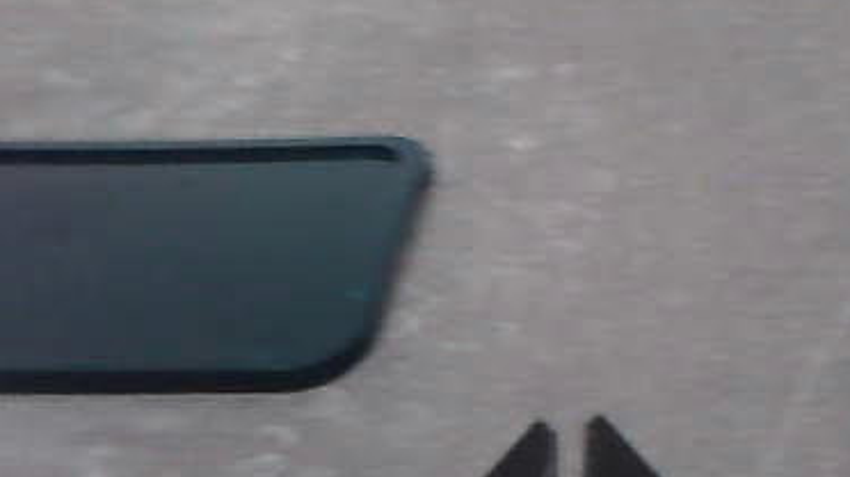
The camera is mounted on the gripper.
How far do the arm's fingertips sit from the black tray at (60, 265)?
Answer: 32.6 cm
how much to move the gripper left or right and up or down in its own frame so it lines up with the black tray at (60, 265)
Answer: 18.9 cm left, 8.9 cm down
